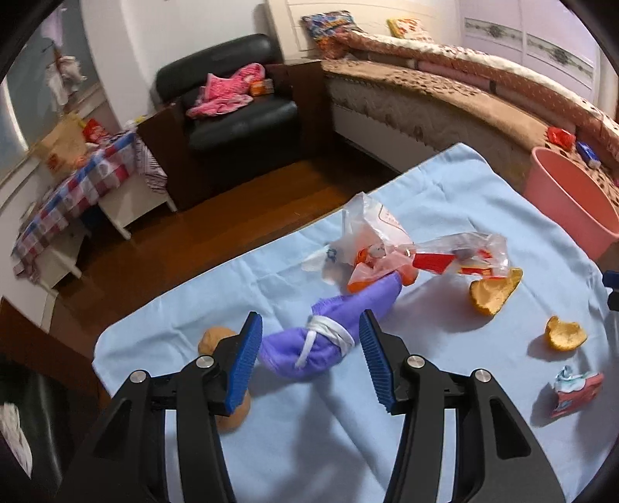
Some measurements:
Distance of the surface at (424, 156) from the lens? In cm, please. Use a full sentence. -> From where the picture was taken, the surface at (424, 156) is about 71.5 cm away.
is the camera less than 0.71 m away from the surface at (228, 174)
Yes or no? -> no
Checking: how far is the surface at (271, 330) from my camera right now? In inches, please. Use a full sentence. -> The distance from the camera to the surface at (271, 330) is 6.5 in.
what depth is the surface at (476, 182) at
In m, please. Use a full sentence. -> Relative to the camera, the surface at (476, 182) sits at a depth of 0.229 m.
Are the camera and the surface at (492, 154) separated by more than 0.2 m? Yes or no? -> yes
